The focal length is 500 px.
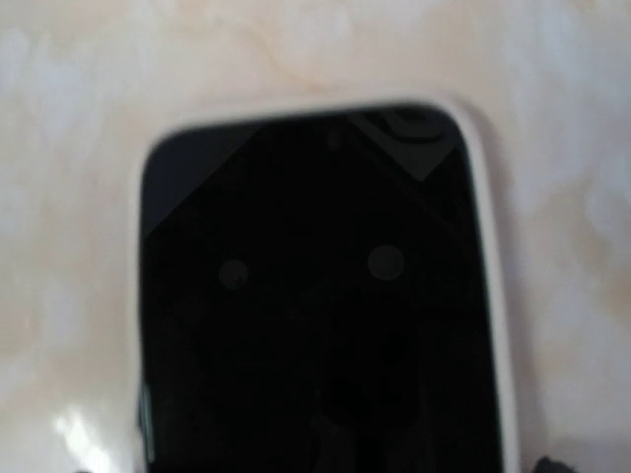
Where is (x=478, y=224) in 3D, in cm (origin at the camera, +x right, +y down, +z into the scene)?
(3.7, -0.3, 10.8)

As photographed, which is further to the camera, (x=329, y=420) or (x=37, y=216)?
(x=37, y=216)

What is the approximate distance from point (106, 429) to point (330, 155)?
0.082 meters

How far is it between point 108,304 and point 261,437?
0.047 meters

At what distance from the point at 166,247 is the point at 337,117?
5.0 centimetres

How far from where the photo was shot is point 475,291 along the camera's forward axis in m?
0.105

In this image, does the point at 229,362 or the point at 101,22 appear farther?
the point at 101,22

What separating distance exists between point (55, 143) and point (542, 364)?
13.1 centimetres

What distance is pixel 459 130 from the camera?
11.3cm

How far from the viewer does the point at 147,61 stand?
12.6cm

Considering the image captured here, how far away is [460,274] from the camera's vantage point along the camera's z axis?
10.6 cm

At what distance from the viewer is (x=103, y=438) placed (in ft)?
0.351

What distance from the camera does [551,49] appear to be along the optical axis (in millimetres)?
114

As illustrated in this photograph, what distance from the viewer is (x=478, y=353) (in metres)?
0.102

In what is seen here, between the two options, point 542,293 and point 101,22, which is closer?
point 542,293

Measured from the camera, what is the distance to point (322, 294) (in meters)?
0.106

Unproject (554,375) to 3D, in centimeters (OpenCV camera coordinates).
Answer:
(5.2, 3.0, 9.9)

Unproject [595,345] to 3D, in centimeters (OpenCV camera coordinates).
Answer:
(6.2, 2.4, 9.9)

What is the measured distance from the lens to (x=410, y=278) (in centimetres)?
10.6

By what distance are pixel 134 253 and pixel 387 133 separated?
66mm

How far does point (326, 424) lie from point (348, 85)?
0.253 ft
